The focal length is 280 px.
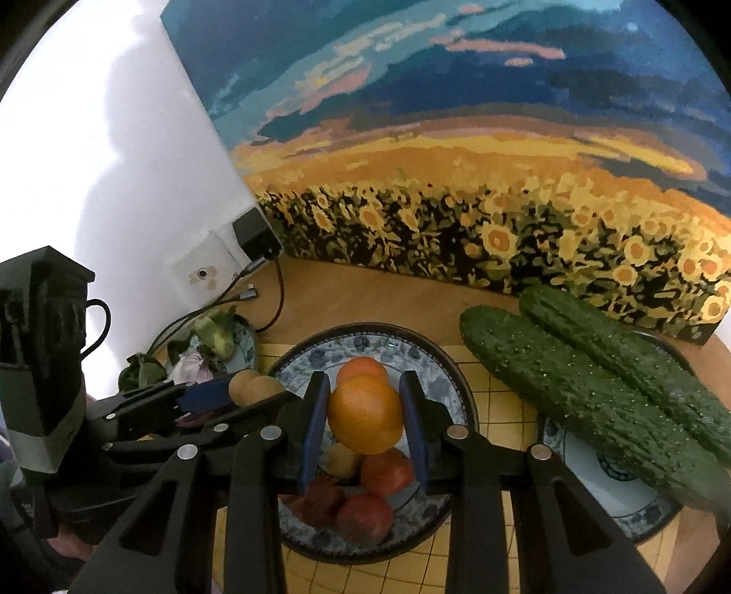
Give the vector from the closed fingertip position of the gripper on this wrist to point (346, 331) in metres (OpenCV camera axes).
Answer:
(-0.018, -0.016, 0.096)

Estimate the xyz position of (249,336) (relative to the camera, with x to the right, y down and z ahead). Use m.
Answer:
(-0.120, 0.032, 0.271)

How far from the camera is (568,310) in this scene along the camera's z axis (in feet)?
0.432

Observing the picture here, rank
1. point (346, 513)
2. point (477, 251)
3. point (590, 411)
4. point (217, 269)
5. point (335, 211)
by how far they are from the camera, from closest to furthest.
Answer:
point (590, 411) < point (346, 513) < point (477, 251) < point (335, 211) < point (217, 269)

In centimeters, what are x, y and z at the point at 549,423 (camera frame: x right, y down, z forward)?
(11.0, 7.1, 13.2)

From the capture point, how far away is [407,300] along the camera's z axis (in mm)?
255

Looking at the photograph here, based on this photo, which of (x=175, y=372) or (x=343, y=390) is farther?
(x=175, y=372)

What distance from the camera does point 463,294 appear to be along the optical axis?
0.776 ft

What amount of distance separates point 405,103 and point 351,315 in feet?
0.622

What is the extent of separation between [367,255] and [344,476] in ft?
0.679

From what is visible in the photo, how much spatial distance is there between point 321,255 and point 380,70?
9.04 inches

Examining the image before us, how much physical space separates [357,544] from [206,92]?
0.400 m

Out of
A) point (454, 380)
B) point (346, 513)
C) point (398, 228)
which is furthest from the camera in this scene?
point (398, 228)

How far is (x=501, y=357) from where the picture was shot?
0.443 ft

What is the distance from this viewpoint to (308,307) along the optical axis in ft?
0.979

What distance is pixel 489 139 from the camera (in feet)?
0.429

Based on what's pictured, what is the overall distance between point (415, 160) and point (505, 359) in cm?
13.8

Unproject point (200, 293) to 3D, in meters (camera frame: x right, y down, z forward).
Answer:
(-0.236, -0.019, 0.351)

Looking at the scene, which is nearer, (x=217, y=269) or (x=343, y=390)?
(x=343, y=390)

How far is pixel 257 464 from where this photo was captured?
0.206ft

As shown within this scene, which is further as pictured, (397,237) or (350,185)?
(397,237)

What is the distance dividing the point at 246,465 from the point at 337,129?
0.695ft

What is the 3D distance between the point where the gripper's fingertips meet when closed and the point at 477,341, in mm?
66

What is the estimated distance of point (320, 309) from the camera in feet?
0.948

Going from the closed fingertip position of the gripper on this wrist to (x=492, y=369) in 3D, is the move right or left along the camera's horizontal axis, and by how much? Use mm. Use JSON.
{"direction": "right", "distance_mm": 70}

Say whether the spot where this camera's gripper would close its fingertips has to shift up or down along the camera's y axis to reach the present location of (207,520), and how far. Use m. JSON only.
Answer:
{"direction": "down", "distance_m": 0.021}

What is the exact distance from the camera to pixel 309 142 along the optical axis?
20.3 centimetres
